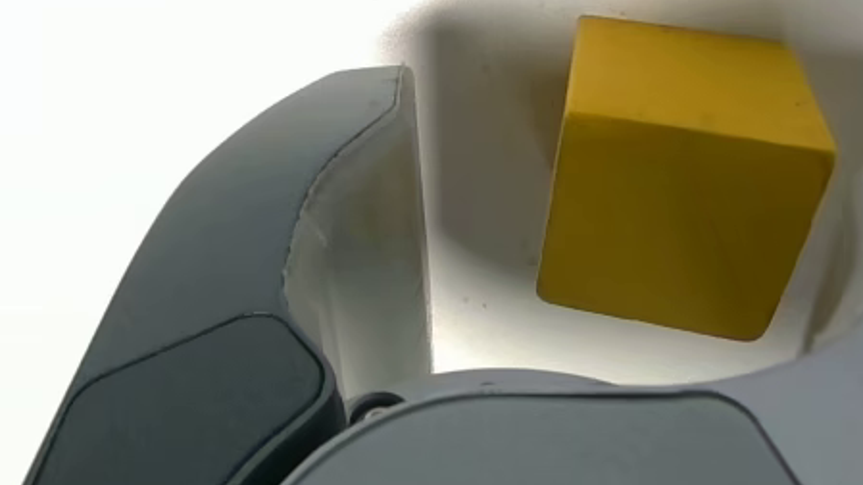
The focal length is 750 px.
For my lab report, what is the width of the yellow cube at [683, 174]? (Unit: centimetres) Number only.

3.9

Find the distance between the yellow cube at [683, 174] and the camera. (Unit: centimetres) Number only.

11.4

